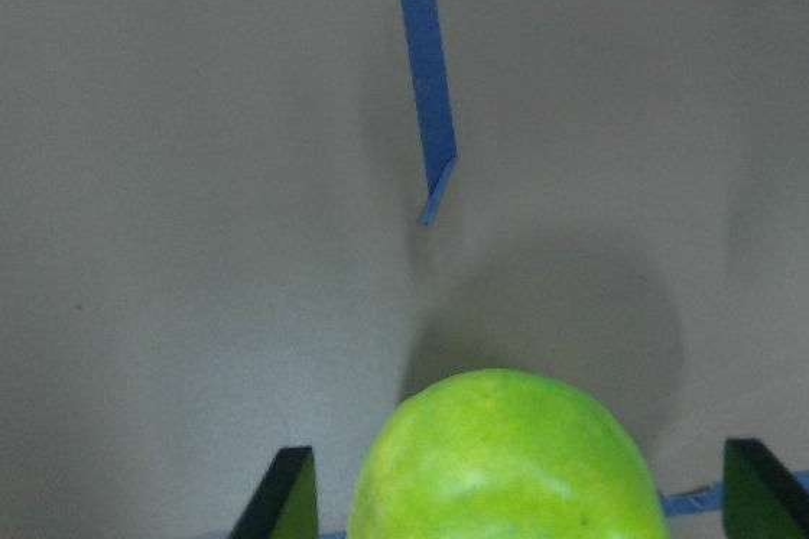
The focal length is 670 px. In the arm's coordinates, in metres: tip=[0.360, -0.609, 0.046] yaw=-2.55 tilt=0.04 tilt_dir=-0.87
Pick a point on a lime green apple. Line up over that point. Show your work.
Lime green apple: at (499, 464)
Where the gripper would land: (514, 454)
Gap right in the picture ≈ -0.004 m
Gap up in the picture ≈ -0.002 m
Picture right, in the arm's axes = (cos(yaw), sin(yaw)) = (cos(-2.55), sin(-2.55)) = (-0.830, -0.558)
Picture up, in the arm's axes = (-sin(yaw), cos(yaw)) = (0.558, -0.830)
Move = gap right × picture right + gap up × picture up = -0.004 × (-0.830, -0.558) + (-0.002) × (0.558, -0.830) = (0.002, 0.004) m
New position = tip + move = (0.360, -0.609) + (0.002, 0.004) = (0.362, -0.605) m
Distance to move = √(0.002² + 0.004²) = 0.004 m
Lined up already (within 0.02 m)? 0.004 < 0.02, so yes
